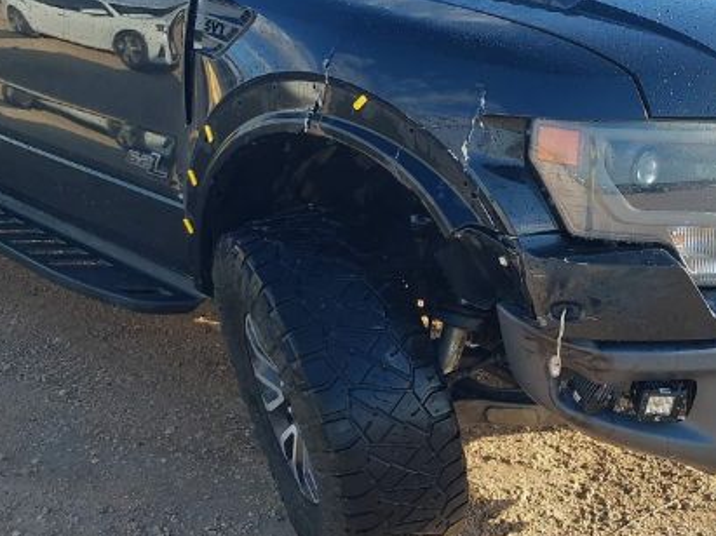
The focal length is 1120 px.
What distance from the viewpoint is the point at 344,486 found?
8.17 ft

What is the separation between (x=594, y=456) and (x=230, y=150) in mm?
1500

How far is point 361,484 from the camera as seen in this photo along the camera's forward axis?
2.48 m

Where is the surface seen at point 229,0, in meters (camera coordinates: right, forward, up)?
(-0.33, 2.84, 0.68)

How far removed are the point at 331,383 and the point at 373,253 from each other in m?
0.41

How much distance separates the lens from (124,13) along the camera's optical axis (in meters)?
3.17

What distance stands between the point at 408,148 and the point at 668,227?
1.84 feet

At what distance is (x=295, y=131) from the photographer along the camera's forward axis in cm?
262

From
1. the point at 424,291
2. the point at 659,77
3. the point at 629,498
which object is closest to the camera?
the point at 659,77

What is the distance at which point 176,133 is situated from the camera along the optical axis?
122 inches

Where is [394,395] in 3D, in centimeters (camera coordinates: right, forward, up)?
(8, 246, -28)

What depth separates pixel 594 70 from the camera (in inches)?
85.6

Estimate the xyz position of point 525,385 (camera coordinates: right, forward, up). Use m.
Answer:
(0.35, 2.34, -0.24)

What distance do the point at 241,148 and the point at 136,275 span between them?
82cm

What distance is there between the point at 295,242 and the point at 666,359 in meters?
0.94

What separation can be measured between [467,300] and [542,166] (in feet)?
1.14

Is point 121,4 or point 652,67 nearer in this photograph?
point 652,67

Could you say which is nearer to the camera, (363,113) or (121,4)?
(363,113)

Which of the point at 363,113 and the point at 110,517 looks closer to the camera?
the point at 363,113

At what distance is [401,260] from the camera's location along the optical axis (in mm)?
2786

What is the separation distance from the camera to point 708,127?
2.16 m

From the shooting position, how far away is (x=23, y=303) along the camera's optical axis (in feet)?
15.1

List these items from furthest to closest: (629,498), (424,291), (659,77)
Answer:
(629,498), (424,291), (659,77)
